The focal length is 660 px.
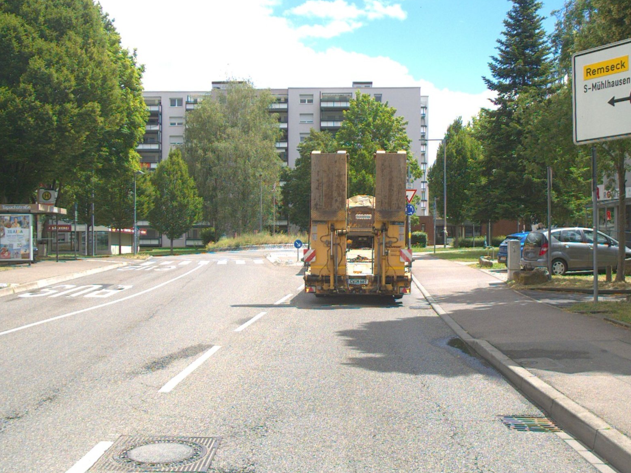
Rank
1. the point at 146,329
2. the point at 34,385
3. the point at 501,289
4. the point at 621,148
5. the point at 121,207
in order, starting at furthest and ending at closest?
the point at 121,207
the point at 501,289
the point at 621,148
the point at 146,329
the point at 34,385

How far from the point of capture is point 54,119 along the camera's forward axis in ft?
91.6

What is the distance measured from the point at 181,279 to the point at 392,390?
56.1ft

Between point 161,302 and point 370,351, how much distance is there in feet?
25.2

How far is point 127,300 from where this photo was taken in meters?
15.7

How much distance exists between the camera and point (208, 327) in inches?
448

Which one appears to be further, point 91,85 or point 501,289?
point 91,85

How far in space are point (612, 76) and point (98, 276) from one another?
65.4ft

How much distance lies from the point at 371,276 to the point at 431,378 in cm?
796

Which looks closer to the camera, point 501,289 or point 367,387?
point 367,387

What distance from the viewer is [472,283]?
65.9 feet

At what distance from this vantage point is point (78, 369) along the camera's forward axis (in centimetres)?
763

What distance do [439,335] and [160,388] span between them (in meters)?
5.70

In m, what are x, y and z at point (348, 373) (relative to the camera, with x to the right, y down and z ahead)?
(0.39, 1.53, 7.70)

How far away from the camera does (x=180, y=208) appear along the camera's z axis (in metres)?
70.4

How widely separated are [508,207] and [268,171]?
45.0 meters

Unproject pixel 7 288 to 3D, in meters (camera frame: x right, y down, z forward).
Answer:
(-7.73, 1.24, 16.81)

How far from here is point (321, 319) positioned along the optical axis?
12.8 meters

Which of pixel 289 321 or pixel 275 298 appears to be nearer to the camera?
pixel 289 321

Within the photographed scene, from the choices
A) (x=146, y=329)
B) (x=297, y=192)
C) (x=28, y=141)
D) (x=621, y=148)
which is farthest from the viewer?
(x=297, y=192)

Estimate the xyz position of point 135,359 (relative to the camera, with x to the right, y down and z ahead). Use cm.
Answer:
(-224, 147, 830)

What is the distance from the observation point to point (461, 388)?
6972 mm

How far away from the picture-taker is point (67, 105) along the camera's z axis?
1222 inches
